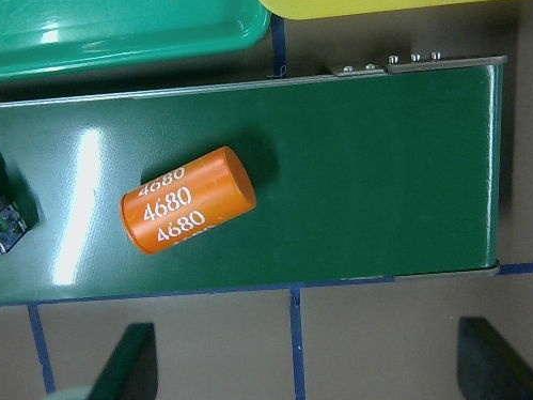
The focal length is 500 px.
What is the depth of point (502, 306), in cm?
45.7
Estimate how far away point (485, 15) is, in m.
0.385
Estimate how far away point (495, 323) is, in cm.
46.2
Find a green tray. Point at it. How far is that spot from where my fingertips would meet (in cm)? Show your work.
Where the fingertips would meet: at (303, 331), depth ≈ 16.0 cm
Green tray: at (373, 168), depth ≈ 34.9 cm
Ahead = object depth - fingertip depth = 34.9 - 16.0 = 18.9 cm
Right of the fingertips ≈ 6.3 cm
Down from the fingertips ≈ -4.6 cm
Total distance = √(ahead² + right² + down²) = √(18.9² + 6.3² + (-4.6)²) = 20.4 cm
